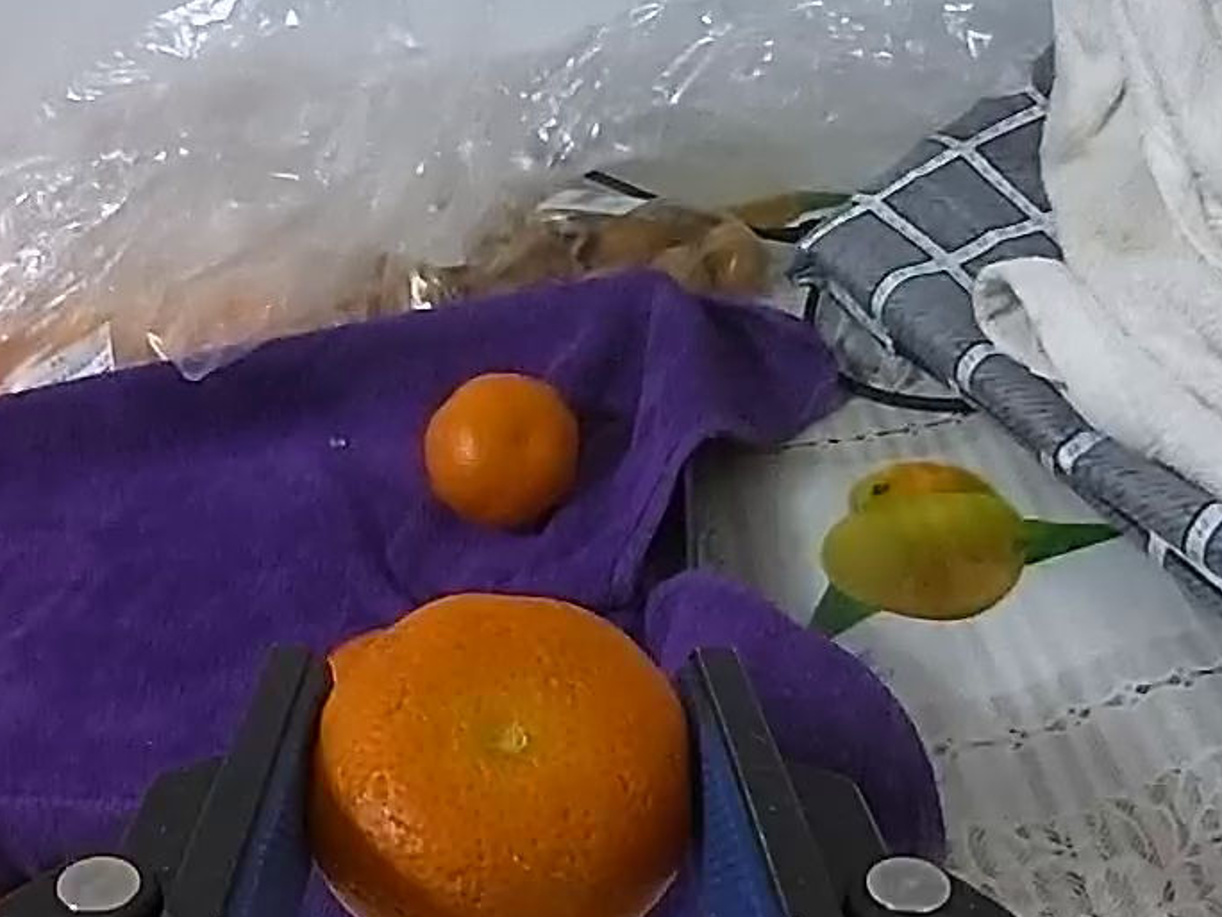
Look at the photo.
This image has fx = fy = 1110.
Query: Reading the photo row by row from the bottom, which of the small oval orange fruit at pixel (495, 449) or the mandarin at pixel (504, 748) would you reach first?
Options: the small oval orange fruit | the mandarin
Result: the mandarin
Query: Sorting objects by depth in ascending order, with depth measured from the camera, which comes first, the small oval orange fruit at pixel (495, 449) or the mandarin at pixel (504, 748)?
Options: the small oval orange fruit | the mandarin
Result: the mandarin
